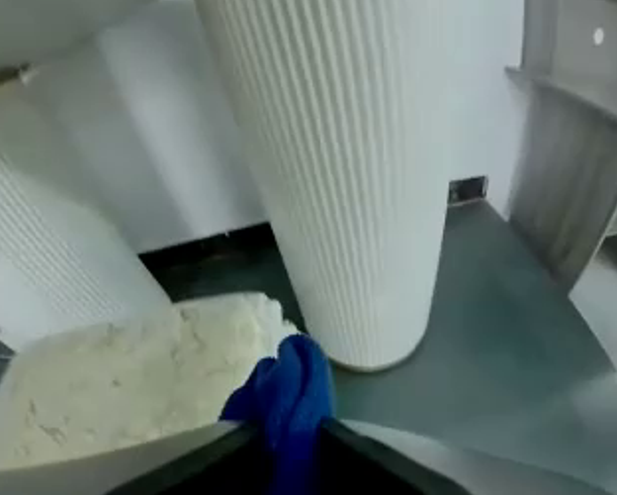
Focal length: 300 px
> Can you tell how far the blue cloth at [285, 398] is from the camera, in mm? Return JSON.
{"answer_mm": 99}
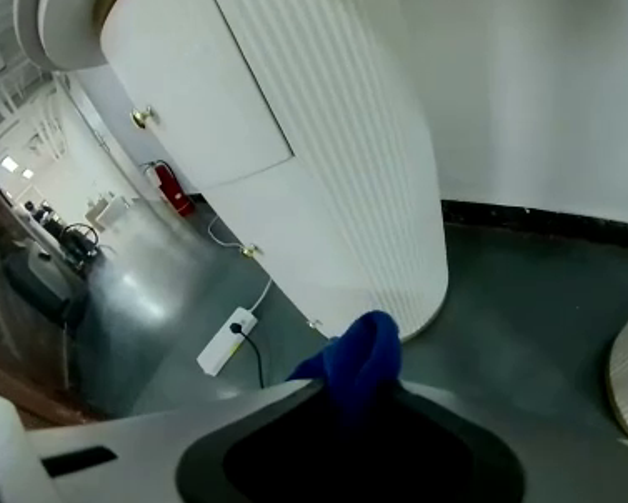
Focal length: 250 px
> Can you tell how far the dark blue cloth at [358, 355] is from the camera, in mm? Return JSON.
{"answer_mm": 104}
